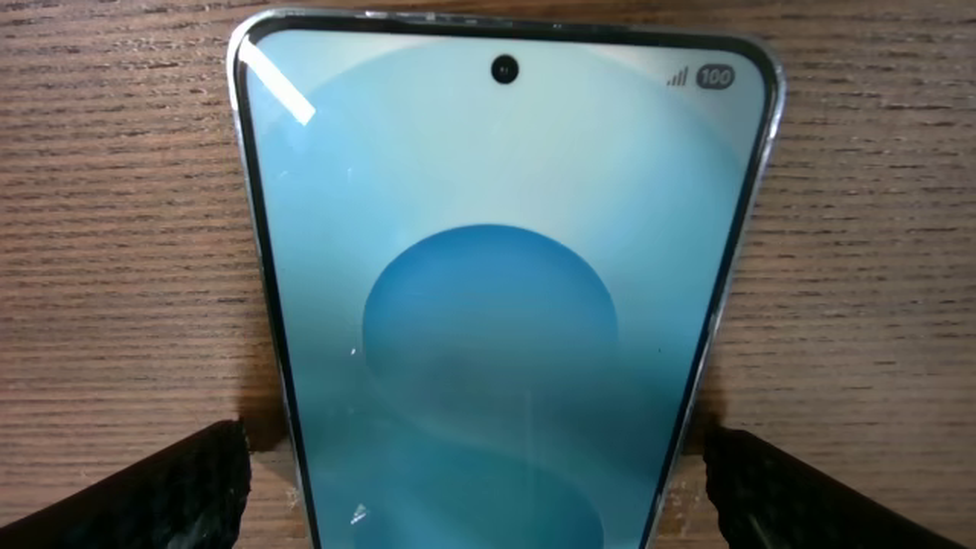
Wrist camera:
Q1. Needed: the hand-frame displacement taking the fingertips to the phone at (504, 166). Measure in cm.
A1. 0.3 cm to the right; 5.5 cm up; 0.2 cm forward.

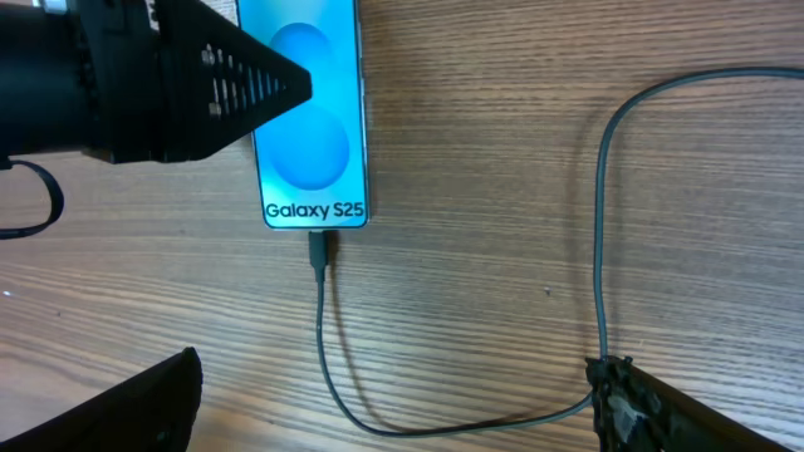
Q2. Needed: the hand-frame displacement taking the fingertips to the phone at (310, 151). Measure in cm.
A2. 5.5 cm to the left; 0.8 cm up; 17.4 cm forward.

